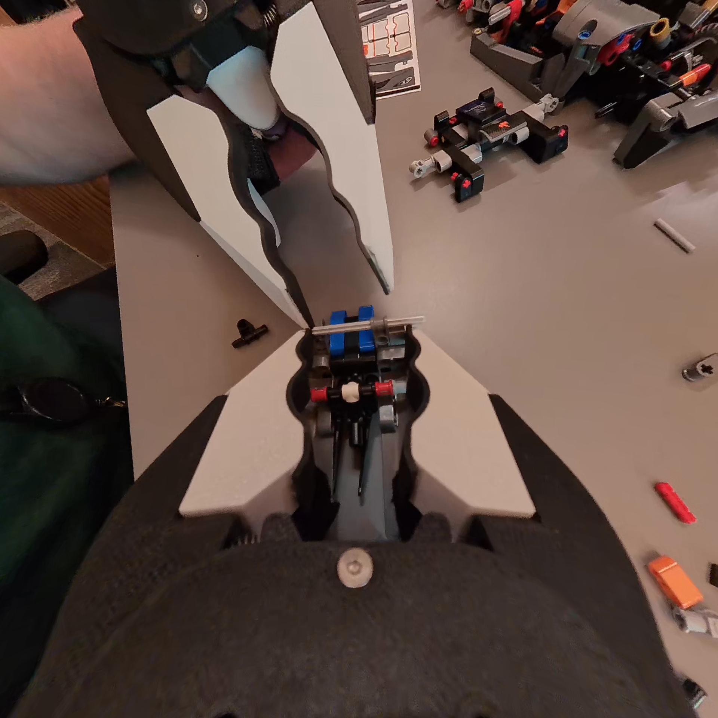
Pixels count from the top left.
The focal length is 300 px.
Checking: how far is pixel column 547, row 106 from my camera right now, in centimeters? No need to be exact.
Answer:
Approximately 20 cm
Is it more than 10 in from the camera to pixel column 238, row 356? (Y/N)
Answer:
N
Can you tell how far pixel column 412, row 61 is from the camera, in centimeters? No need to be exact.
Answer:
Approximately 25 cm
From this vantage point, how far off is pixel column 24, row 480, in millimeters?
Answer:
Approximately 151 mm
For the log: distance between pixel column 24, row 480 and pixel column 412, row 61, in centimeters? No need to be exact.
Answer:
Approximately 39 cm
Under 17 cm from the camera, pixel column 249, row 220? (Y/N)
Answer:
Y
